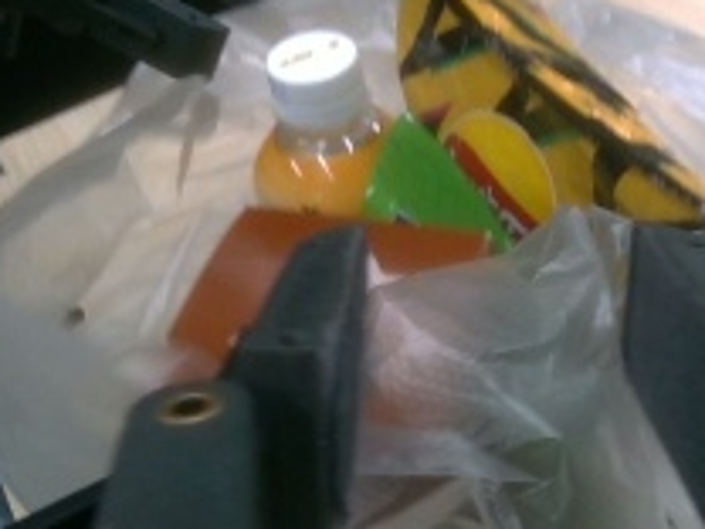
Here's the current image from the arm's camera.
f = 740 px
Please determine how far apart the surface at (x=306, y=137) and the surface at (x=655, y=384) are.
16.8 centimeters
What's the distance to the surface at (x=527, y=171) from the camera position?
17.3 centimeters
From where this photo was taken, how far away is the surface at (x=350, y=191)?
24.1 centimeters
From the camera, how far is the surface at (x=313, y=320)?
7.7 centimeters
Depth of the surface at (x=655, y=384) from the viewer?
8.7 centimeters
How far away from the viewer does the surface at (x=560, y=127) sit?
15.9 centimeters
